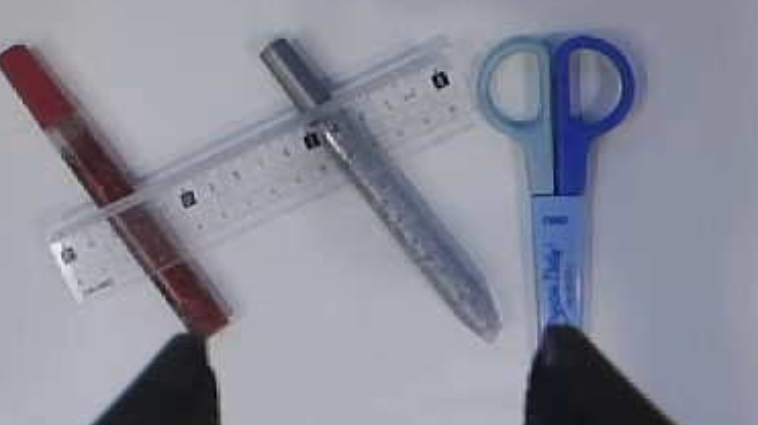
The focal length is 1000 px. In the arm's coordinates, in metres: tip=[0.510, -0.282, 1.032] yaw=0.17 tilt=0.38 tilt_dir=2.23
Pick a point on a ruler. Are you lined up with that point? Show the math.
Ruler: at (274, 166)
Spot straight below the gripper: (477, 153)
Offset right in the picture ≈ -0.071 m
Offset up in the picture ≈ -0.003 m
Picture right, in the arm's axes = (cos(yaw), sin(yaw)) = (cos(0.17), sin(0.17)) = (0.986, 0.169)
Picture up, in the arm's axes = (-sin(yaw), cos(yaw)) = (-0.169, 0.986)
Move = offset right × picture right + offset up × picture up = -0.071 × (0.986, 0.169) + (-0.003) × (-0.169, 0.986) = (-0.069, -0.015) m
Target = tip + move = (0.510, -0.282) + (-0.069, -0.015) = (0.441, -0.297) m
Distance to move = √((-0.069)² + (-0.015)²) = 0.071 m
Lined up (within 0.02 m)? 0.071 ≥ 0.02, so no
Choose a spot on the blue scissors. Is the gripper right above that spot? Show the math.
Blue scissors: at (556, 139)
Spot straight below the gripper: (477, 153)
Offset right in the picture ≈ 0.027 m
Offset up in the picture ≈ 0.006 m
Picture right, in the arm's axes = (cos(yaw), sin(yaw)) = (cos(0.17), sin(0.17)) = (0.986, 0.169)
Picture up, in the arm's axes = (-sin(yaw), cos(yaw)) = (-0.169, 0.986)
Move = offset right × picture right + offset up × picture up = 0.027 × (0.986, 0.169) + 0.006 × (-0.169, 0.986) = (0.026, 0.010) m
Target = tip + move = (0.510, -0.282) + (0.026, 0.010) = (0.536, -0.272) m
Distance to move = √(0.026² + 0.010²) = 0.028 m
Lined up (within 0.02 m)? 0.028 ≥ 0.02, so no
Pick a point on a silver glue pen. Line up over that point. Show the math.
Silver glue pen: at (374, 174)
Spot straight below the gripper: (477, 153)
Offset right in the picture ≈ -0.036 m
Offset up in the picture ≈ -0.006 m
Picture right, in the arm's axes = (cos(yaw), sin(yaw)) = (cos(0.17), sin(0.17)) = (0.986, 0.169)
Picture up, in the arm's axes = (-sin(yaw), cos(yaw)) = (-0.169, 0.986)
Move = offset right × picture right + offset up × picture up = -0.036 × (0.986, 0.169) + (-0.006) × (-0.169, 0.986) = (-0.034, -0.012) m
Target = tip + move = (0.510, -0.282) + (-0.034, -0.012) = (0.476, -0.294) m
Distance to move = √((-0.034)² + (-0.012)²) = 0.036 m
Already lined up (within 0.02 m)? 0.036 ≥ 0.02, so no
